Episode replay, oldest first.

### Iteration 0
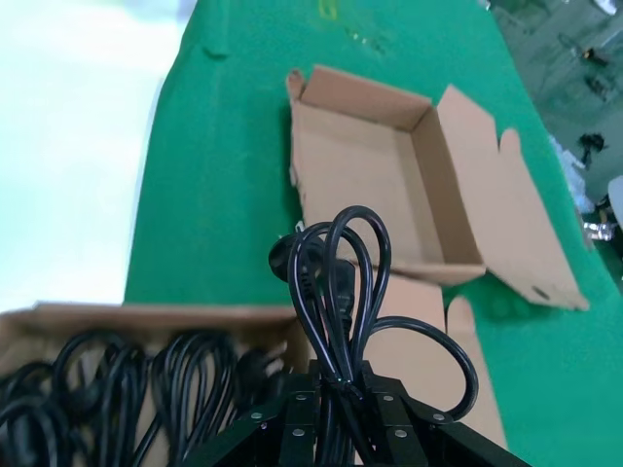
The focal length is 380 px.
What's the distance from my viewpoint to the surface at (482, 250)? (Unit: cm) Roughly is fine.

42 cm

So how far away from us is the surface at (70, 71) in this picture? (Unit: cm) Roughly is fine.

39 cm

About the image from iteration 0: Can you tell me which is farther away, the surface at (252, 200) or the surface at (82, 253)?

the surface at (252, 200)


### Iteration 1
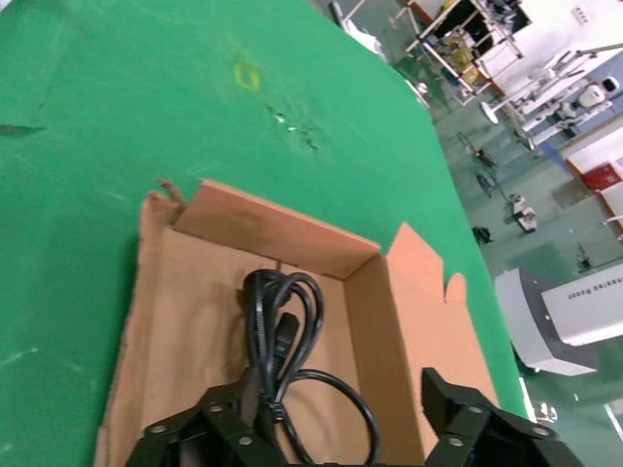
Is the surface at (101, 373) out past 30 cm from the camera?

no

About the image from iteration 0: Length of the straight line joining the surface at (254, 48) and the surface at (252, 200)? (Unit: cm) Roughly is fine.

24 cm


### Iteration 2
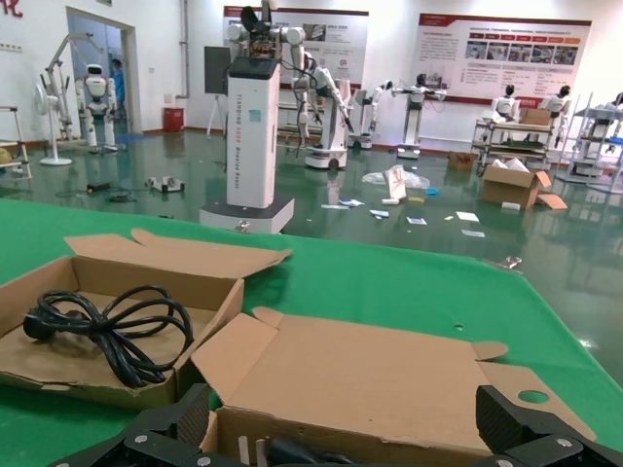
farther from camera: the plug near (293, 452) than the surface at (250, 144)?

no

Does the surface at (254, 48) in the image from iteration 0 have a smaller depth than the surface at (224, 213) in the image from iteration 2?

yes

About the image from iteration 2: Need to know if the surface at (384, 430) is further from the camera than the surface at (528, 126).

no

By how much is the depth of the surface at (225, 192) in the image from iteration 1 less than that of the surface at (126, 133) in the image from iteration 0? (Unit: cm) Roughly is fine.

12 cm

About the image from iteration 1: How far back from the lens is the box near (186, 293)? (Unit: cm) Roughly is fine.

26 cm

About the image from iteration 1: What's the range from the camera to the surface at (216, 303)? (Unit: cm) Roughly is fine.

27 cm

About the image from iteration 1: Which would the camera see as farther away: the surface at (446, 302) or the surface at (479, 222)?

the surface at (479, 222)

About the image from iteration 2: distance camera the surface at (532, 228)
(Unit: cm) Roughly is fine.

372 cm

